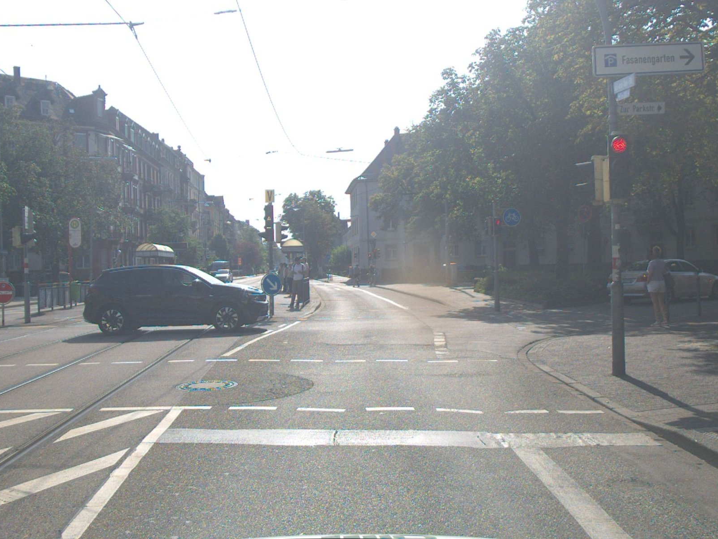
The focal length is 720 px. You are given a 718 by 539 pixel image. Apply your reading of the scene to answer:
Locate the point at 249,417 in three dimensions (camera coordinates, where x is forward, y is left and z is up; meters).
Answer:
(7.24, 1.10, -1.41)

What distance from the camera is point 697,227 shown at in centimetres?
5585

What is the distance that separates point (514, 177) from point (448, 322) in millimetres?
12010

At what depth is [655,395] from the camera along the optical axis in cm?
826

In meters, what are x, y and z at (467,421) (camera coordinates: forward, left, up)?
(6.93, -1.03, -1.38)

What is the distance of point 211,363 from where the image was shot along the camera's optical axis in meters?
11.3

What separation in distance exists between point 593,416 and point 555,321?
1111 cm

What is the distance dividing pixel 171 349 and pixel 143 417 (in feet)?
21.2

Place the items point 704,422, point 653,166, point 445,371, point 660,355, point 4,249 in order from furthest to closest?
point 4,249
point 653,166
point 660,355
point 445,371
point 704,422

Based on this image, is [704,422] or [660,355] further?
[660,355]

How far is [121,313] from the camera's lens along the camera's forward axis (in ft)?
55.6

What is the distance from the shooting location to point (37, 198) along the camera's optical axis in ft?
155

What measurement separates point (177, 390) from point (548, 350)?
671 cm

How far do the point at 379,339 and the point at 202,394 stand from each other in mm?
6834

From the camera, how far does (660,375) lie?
9500mm

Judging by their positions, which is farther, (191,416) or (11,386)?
(11,386)

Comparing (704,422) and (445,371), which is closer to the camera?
(704,422)

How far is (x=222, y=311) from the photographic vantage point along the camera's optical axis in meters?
16.8

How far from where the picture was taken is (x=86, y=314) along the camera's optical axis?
16991mm

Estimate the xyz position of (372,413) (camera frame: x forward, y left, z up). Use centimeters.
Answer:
(733, -14, -139)

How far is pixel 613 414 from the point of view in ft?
24.8

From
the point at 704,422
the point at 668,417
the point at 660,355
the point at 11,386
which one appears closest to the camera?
the point at 704,422

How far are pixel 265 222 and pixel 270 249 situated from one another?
818mm
